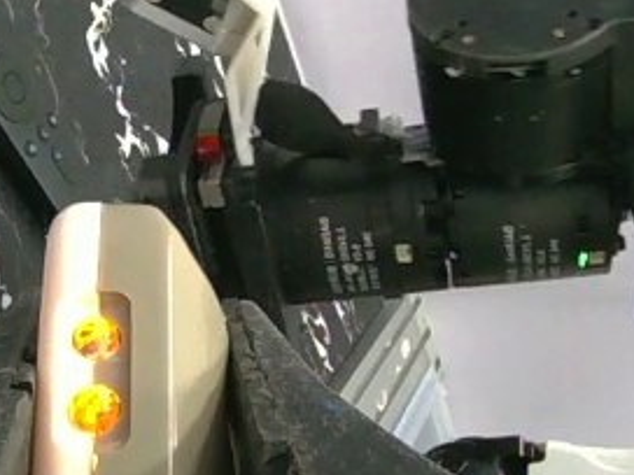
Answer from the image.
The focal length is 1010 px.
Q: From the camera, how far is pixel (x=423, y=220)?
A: 328 millimetres
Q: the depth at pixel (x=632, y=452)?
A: 544 millimetres
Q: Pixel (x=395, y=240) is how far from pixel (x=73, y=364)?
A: 231 millimetres
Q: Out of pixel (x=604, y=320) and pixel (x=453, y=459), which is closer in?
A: pixel (x=453, y=459)
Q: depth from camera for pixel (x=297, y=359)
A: 117 millimetres
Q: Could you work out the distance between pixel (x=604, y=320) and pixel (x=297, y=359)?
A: 755 millimetres
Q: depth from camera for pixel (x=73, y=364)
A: 105 millimetres
